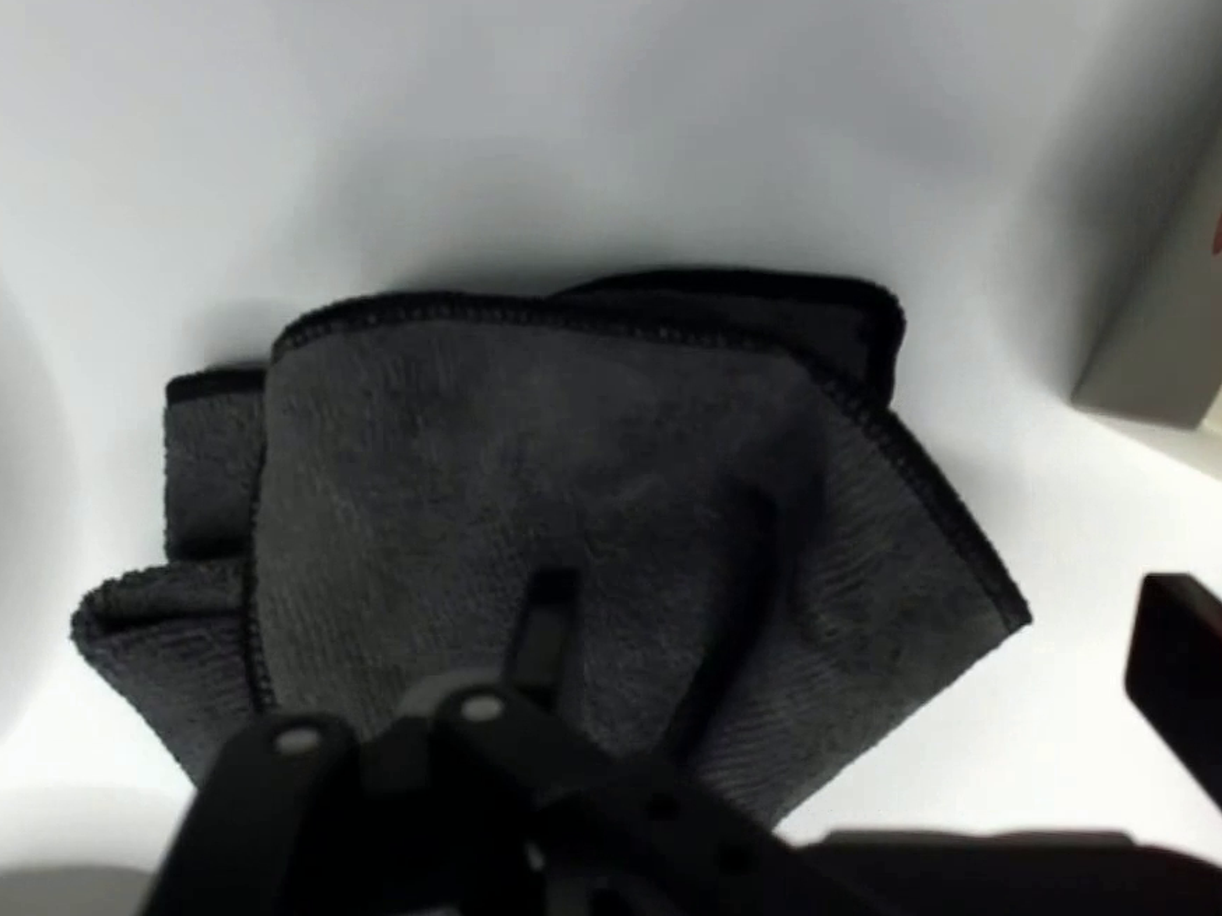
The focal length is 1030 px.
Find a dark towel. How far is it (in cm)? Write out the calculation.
Location: (635, 431)
Endpoints: (167, 497), (1002, 568)
Apparent size = √((1002 - 167)² + (568 - 497)²) = 838 px
True size ≈ 18.1 cm
Distance from the camera = focal length × true size / apparent size = 1030 × 18.1 / 838 = 22.2 cm
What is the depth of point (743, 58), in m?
0.23
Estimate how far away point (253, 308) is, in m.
0.24
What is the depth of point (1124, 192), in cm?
23.7
